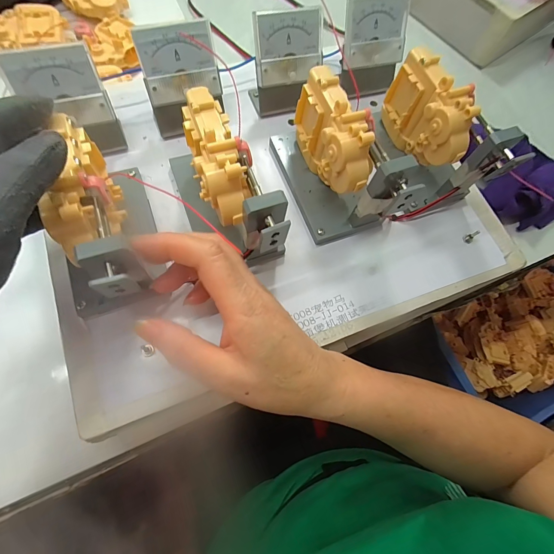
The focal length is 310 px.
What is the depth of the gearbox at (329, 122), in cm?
26.3
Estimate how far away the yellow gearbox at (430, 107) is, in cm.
27.8
